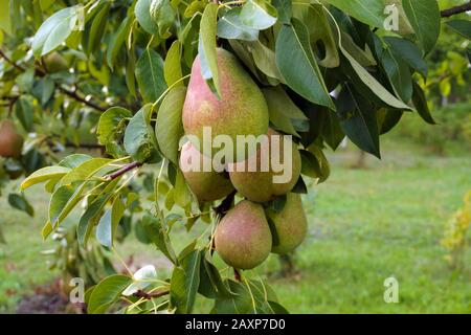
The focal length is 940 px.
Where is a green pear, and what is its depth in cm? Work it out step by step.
Position in the image: (225, 108)
Endpoints: (220, 48), (226, 161)
Size in the image = √((226 - 220)² + (161 - 48)²) = 113 px
Physical size ≈ 9.4 cm
Distance = focal length · physical size / size in the image = 940 · 9.4 / 113 = 78.2 cm
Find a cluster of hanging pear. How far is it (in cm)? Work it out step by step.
Position in the image: (255, 186)
Endpoints: (218, 48), (266, 258)
Size in the image = √((266 - 218)² + (258 - 48)²) = 215 px
Physical size ≈ 21.1 cm
Distance = focal length · physical size / size in the image = 940 · 21.1 / 215 = 92.3 cm
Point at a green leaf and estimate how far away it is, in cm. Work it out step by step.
Position in the image: (369, 77)
Endpoints: (332, 17), (405, 109)
Size in the image = √((405 - 332)² + (109 - 17)²) = 117 px
Physical size ≈ 10.1 cm
Distance = focal length · physical size / size in the image = 940 · 10.1 / 117 = 81.1 cm
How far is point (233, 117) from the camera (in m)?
0.779
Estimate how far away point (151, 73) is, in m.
0.908
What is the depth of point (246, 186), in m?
0.922
